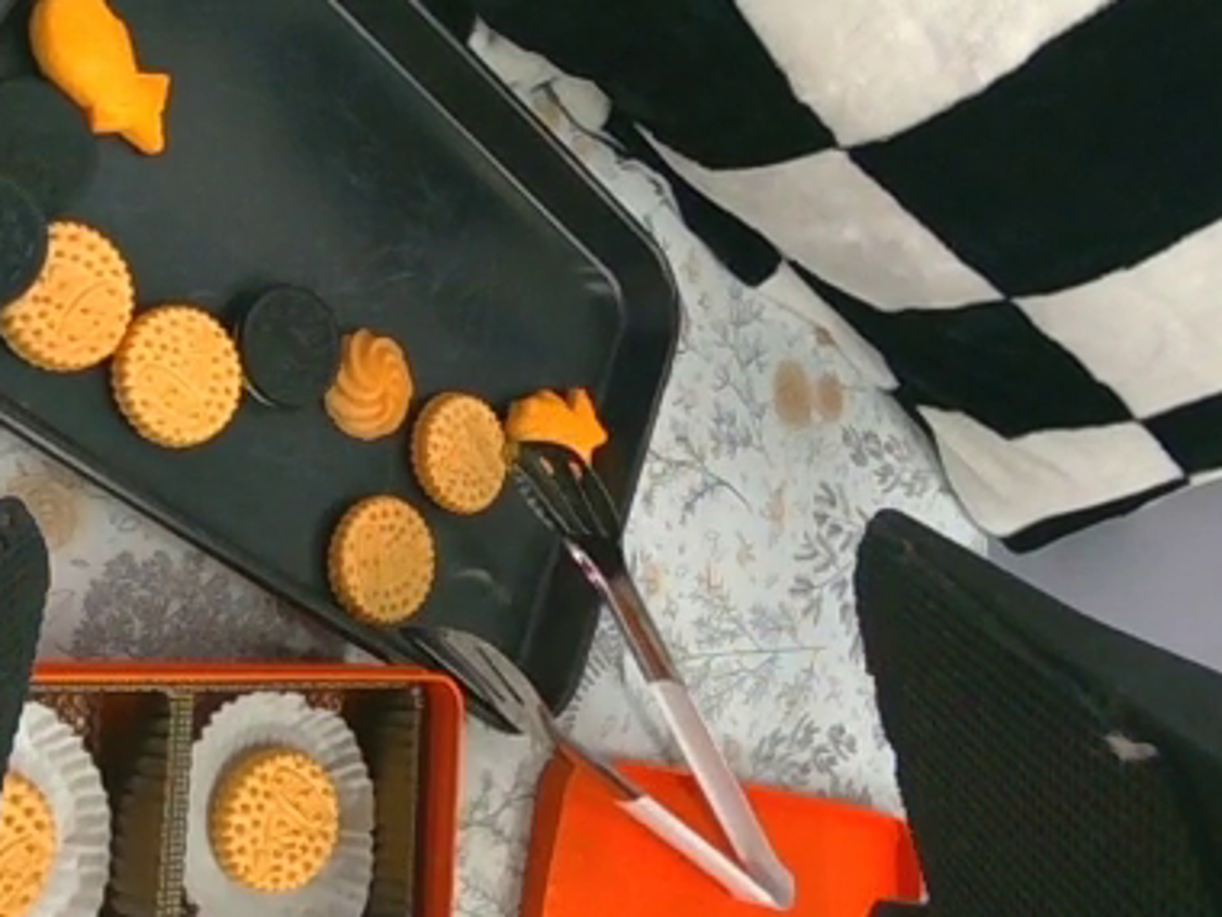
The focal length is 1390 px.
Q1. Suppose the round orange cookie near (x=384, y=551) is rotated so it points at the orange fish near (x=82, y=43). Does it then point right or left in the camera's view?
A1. Left

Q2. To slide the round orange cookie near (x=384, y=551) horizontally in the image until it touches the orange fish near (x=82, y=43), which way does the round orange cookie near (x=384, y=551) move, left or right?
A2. Left

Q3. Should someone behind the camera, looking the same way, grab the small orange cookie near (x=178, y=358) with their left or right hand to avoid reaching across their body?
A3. Left

